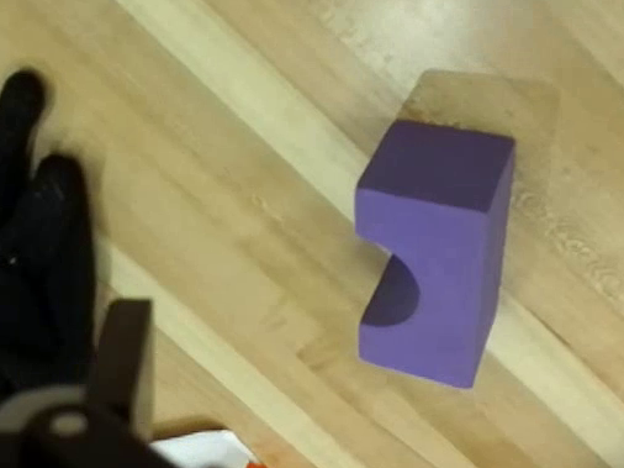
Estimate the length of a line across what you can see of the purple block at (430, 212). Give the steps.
True size ≈ 8.1 cm
Opposite edges: (412, 372), (441, 126)
Size in pixels = √((441 - 412)² + (372 - 126)²) = 248 px
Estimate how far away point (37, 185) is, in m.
0.35
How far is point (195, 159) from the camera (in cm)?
33.8
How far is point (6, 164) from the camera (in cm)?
36.3
